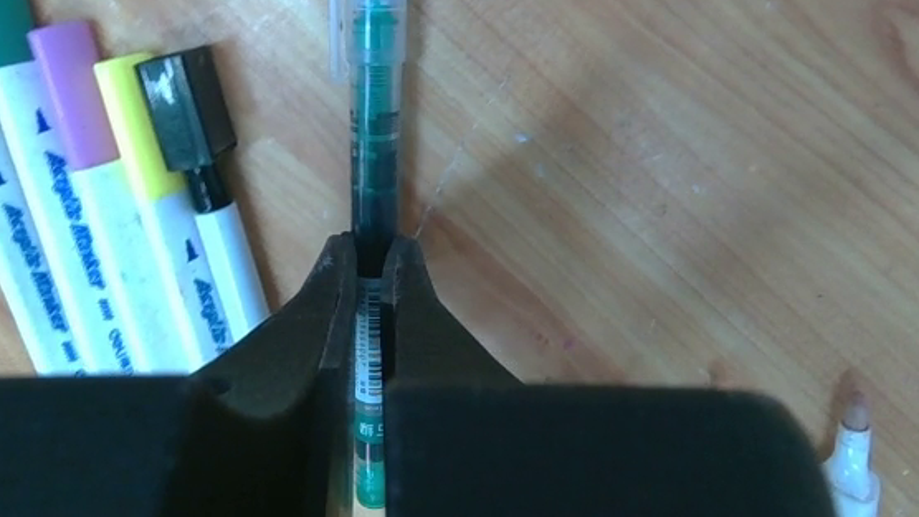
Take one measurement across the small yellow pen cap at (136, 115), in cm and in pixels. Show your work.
Physical size ~ 3.0 cm
Opposite edges: (122, 57), (157, 198)
Size in pixels = sqrt((157 - 122)**2 + (198 - 57)**2) = 145 px
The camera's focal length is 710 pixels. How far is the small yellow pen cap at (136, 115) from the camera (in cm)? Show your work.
Depth = focal length * physical size / size in pixels = 710 * 3.0 / 145 = 14.7 cm
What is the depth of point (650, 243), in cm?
14.3
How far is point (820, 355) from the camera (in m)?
0.143
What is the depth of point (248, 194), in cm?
15.7
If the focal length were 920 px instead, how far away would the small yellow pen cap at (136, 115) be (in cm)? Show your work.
Depth = focal length * physical size / size in pixels = 920 * 3.0 / 145 = 19.0 cm
